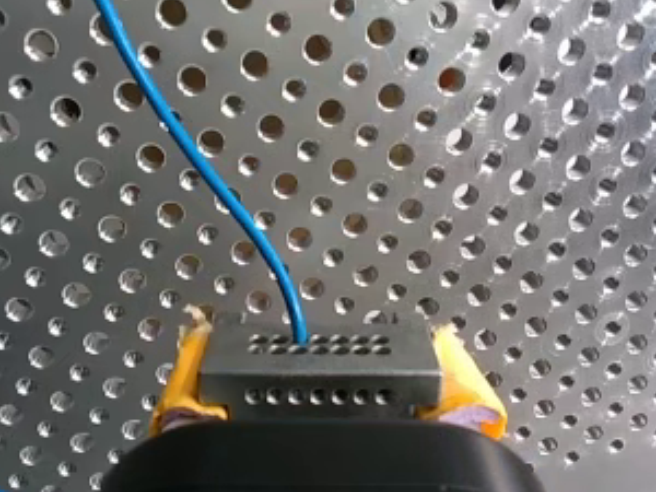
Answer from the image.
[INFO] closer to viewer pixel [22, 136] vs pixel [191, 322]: pixel [22, 136]
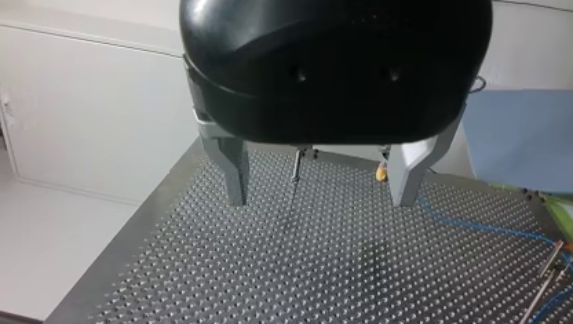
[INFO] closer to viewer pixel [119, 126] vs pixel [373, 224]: pixel [373, 224]
